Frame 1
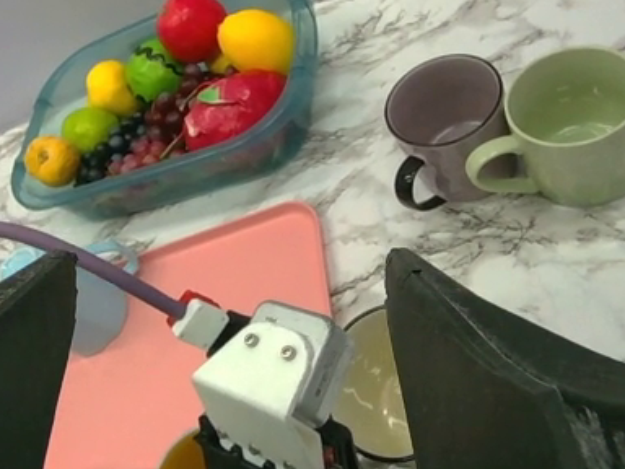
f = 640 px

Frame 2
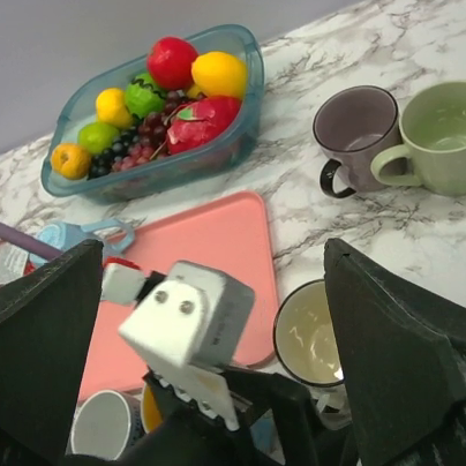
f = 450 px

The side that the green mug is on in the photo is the right.
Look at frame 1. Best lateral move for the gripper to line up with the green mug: right.
